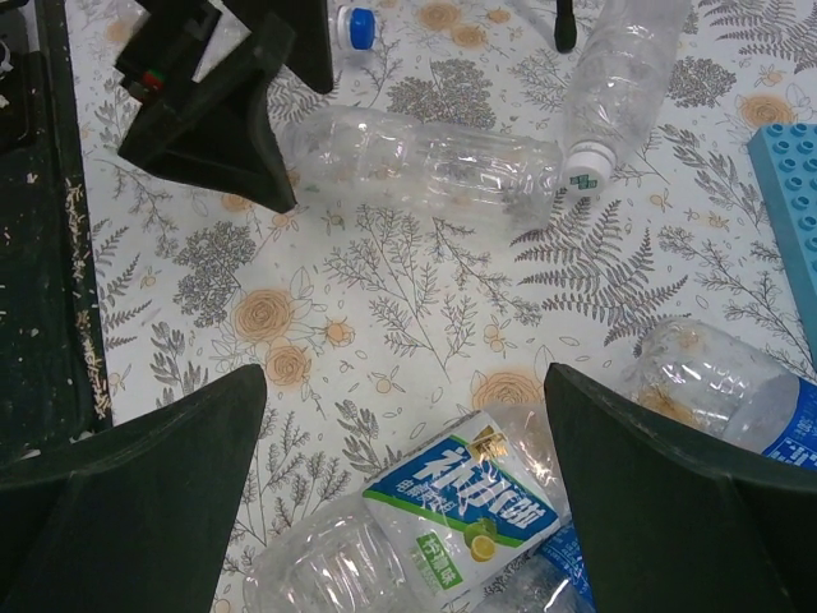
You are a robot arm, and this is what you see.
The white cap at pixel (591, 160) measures 30 mm across.
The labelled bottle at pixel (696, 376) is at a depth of 240 mm.
